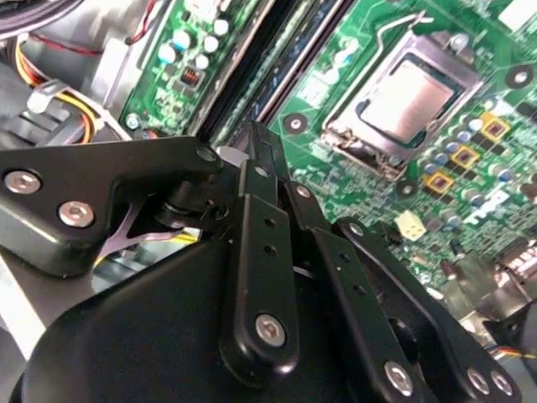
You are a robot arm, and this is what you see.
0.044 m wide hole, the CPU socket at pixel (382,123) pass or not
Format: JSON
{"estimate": false}
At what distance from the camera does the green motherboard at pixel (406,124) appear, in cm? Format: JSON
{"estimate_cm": 18.6}
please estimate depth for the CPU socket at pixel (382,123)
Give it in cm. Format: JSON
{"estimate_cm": 18.7}
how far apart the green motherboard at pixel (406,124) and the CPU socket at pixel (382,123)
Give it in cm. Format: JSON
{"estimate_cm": 1.2}
